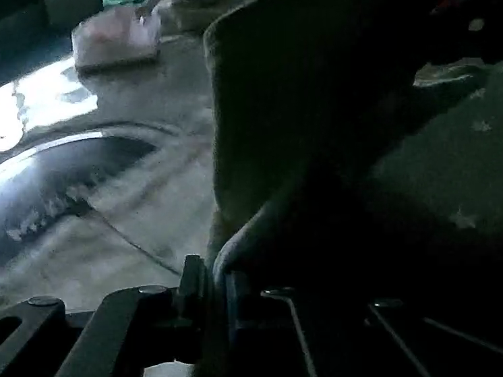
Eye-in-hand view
If the photo were mistakenly rotated 180 degrees and then flipped left-to-right, which side of centre would the round dark inset be on, right or left?
A: left
B: right
A
Suppose a camera move to centre the folded pale garment at (117, 40) is too large. Which side of centre will the folded pale garment at (117, 40) end up on, left or right?
A: right
B: left
A
Suppose another picture is butted against this photo's left edge. Is the round dark inset nearer that shared border than the opposite edge?
A: no
B: yes
B
Moving sideways at a steady speed, the folded pale garment at (117, 40) would exit the picture quickest by heading which way, left or right?
A: left
B: right
A
